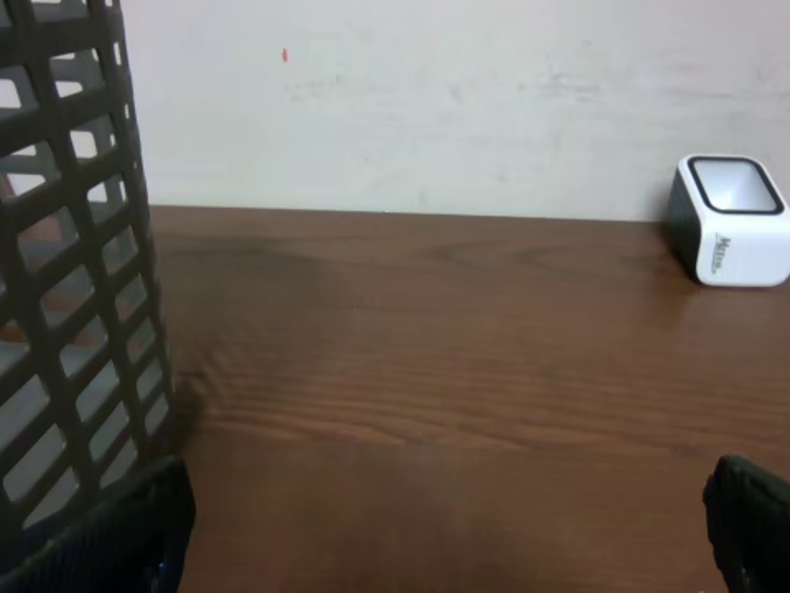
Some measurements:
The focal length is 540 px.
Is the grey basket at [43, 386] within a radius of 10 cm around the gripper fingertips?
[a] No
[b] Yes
[a] No
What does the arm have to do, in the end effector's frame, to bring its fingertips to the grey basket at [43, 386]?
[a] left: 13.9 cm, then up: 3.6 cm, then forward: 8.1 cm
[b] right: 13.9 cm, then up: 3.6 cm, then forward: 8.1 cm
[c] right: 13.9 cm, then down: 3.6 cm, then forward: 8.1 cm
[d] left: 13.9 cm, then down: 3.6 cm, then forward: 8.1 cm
[d] left: 13.9 cm, then down: 3.6 cm, then forward: 8.1 cm
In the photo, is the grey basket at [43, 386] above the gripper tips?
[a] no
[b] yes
[b] yes
